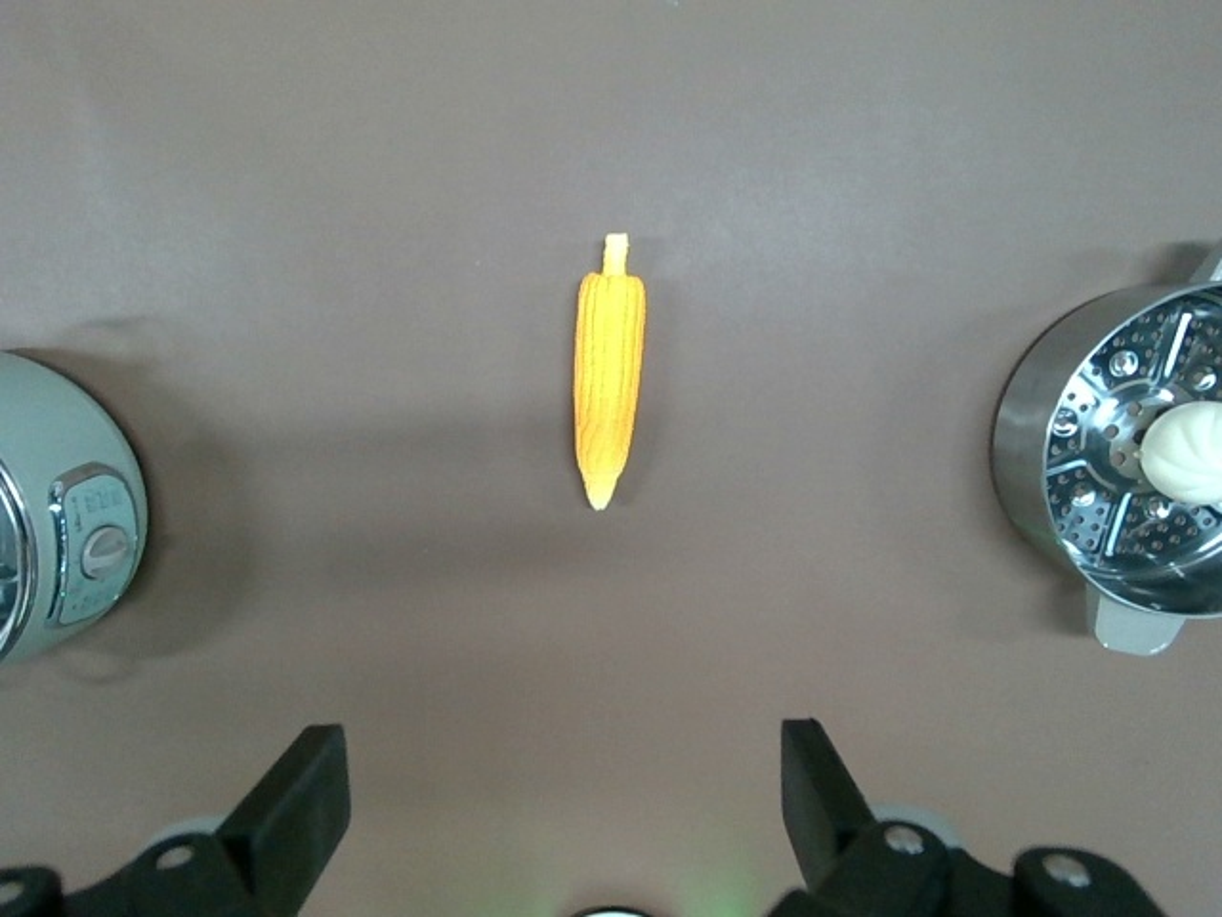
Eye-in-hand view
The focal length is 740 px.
Question: A lid slides in horizontally and hides the corn near (608,352) only after hiding the perforated steel steamer near (1131,363). From which side of the image does it enter: left or right?
Options: left | right
Answer: right

Question: To grab the corn near (608,352) from the side while staying clear of the perforated steel steamer near (1131,363), approach from its right or left side, camera's view?
Options: left | right
Answer: left

